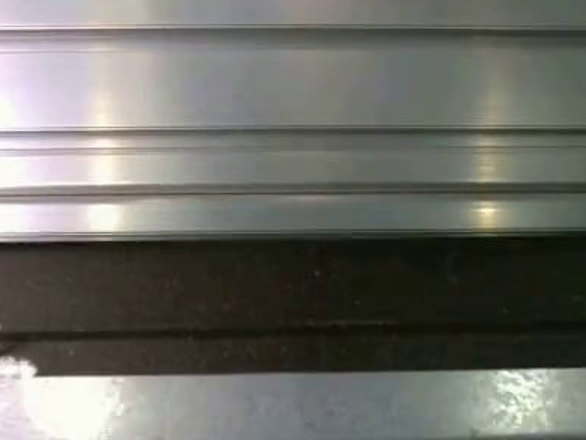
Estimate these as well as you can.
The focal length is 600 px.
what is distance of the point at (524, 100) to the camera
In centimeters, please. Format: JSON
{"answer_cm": 23.5}
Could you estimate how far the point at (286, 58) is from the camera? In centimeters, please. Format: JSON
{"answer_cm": 23.4}
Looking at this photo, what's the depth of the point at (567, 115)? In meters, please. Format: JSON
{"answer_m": 0.235}
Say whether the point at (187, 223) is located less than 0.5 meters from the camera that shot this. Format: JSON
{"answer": true}
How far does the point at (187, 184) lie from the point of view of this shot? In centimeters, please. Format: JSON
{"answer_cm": 23.1}
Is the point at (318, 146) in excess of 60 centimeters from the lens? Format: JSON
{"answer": false}
